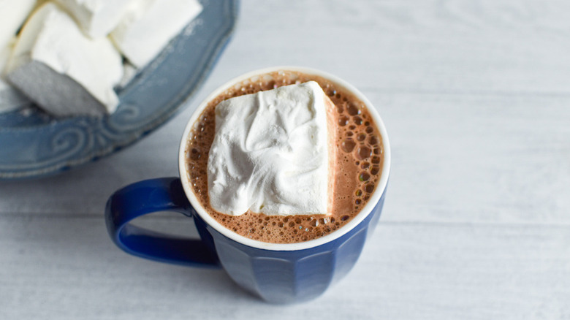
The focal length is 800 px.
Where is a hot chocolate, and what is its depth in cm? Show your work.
Position in the image: (345, 169)
Edges: (188, 173), (383, 157)
Apparent span = sqrt((383 - 188)^2 + (173 - 157)^2) = 196 px
True span: about 8.6 cm
Depth = focal length * true span / apparent span = 800 * 8.6 / 196 = 35.1 cm
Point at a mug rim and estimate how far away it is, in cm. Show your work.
Position in the image: (285, 245)
Edges: (178, 166), (389, 164)
Apparent span = sqrt((389 - 178)^2 + (166 - 164)^2) = 211 px
True span: about 8.9 cm
Depth = focal length * true span / apparent span = 800 * 8.9 / 211 = 33.7 cm
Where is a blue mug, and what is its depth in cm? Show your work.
Position in the image: (234, 248)
Edges: (105, 218), (368, 235)
Apparent span = sqrt((368 - 105)^2 + (235 - 218)^2) = 264 px
True span: about 11.6 cm
Depth = focal length * true span / apparent span = 800 * 11.6 / 264 = 35.2 cm
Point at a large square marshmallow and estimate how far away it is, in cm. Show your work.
Position in the image: (270, 153)
Edges: (235, 214), (311, 81)
Apparent span = sqrt((311 - 235)^2 + (214 - 81)^2) = 153 px
True span: about 6.4 cm
Depth = focal length * true span / apparent span = 800 * 6.4 / 153 = 33.5 cm
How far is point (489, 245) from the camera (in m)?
0.434
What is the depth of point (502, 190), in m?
0.448
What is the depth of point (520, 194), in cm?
44.8
